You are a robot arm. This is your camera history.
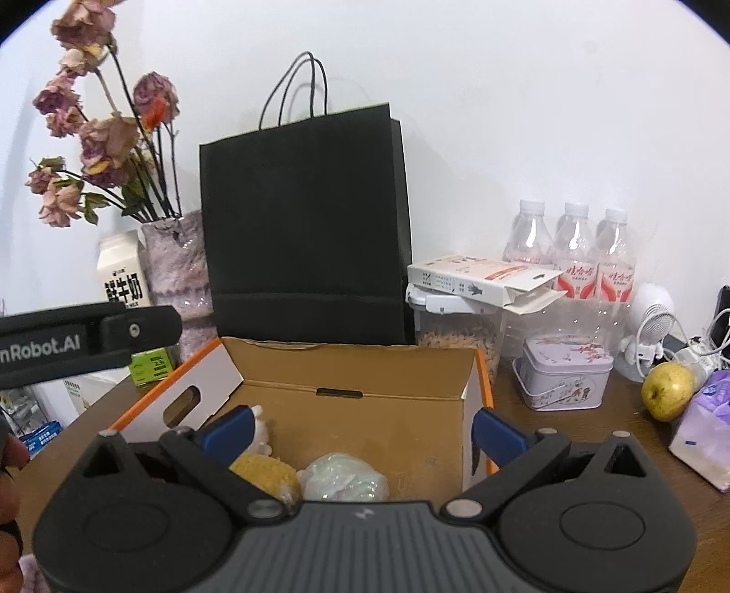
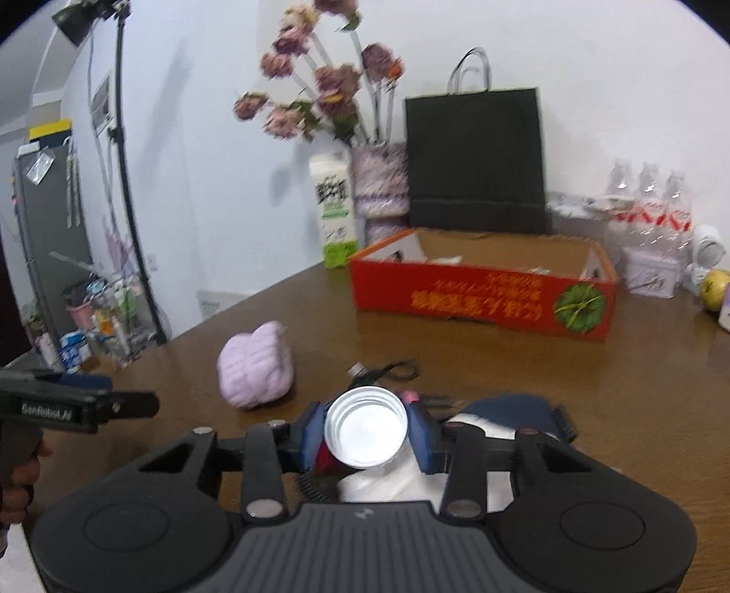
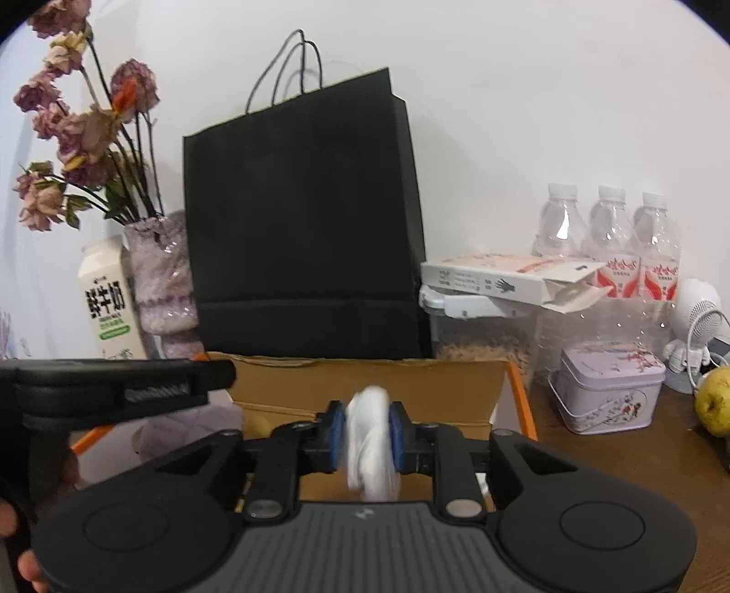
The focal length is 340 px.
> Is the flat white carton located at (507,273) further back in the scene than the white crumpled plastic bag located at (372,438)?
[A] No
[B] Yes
B
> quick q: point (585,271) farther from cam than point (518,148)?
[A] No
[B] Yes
A
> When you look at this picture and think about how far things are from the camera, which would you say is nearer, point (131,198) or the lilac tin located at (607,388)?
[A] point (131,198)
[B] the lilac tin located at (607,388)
B
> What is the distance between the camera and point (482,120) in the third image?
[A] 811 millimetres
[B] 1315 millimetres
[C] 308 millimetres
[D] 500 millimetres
C
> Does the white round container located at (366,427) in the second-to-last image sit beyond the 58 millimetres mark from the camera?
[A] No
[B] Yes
B
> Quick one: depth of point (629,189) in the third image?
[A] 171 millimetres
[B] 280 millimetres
B
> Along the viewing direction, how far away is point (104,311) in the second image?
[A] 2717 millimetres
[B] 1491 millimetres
B
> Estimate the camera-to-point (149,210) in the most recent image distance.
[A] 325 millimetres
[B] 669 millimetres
A
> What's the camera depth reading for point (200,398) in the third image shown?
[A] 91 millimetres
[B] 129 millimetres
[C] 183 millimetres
B
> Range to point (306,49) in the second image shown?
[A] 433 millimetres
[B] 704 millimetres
A
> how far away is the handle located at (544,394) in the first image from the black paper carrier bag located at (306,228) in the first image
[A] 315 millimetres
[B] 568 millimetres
A
